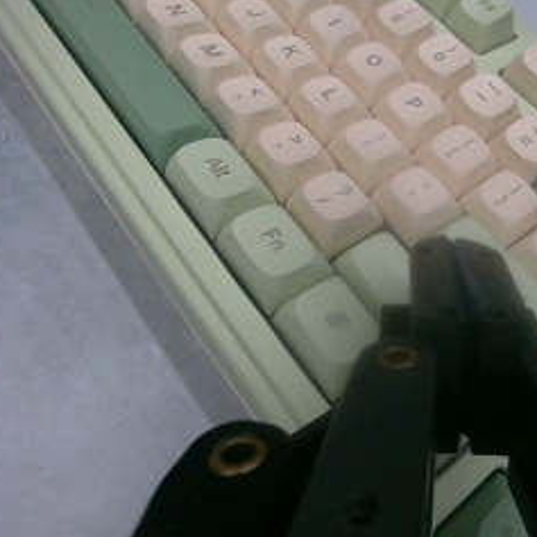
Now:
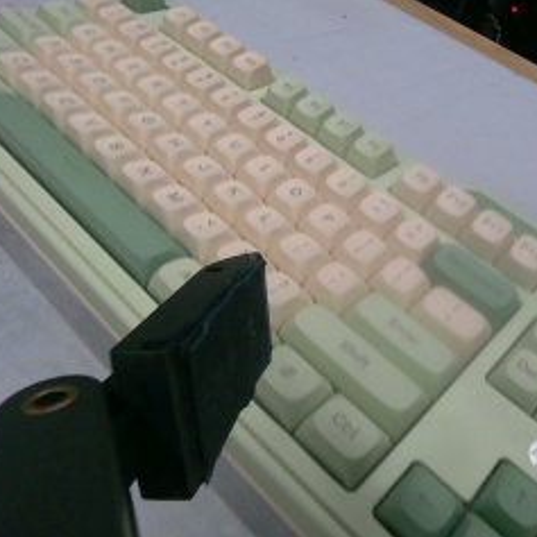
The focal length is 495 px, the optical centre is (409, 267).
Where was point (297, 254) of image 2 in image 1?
[368, 151]
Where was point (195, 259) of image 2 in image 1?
[231, 142]
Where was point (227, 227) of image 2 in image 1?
[277, 101]
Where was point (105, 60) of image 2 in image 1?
out of view
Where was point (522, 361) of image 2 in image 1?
out of view
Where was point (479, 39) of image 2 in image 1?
out of view
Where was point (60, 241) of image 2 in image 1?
[60, 96]
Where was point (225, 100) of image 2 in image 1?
out of view
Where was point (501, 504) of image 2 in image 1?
out of view
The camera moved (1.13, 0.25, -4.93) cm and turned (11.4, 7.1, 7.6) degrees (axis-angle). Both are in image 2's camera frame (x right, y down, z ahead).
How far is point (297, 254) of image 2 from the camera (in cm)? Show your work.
Same point in image 1: (368, 151)
Lens distortion: small
With the camera's turn undone = (368, 151) rotated by (-11.4, -7.1, -7.6) degrees = (299, 261)
Disparity in y = 261 - 254 = 7 px, too small to triangulate
Estimated depth: about 17.6 cm
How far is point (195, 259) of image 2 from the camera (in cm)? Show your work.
Same point in image 1: (231, 142)
Lens distortion: small
With the camera's turn undone = (231, 142) rotated by (-11.4, -7.1, -7.6) degrees = (155, 268)
Disparity in x = 155 - 195 = -40 px
Pixels from centre = 155 - 409 = -254 px
Depth = (focal length * move right - pixels from centre * move ahead) / disparity = (495 * 1.13 - (-254) * (-4.93)) / (-40) = (559.35 - 1252.22) / (-40) = -692.87 / (-40) = 17.3 cm
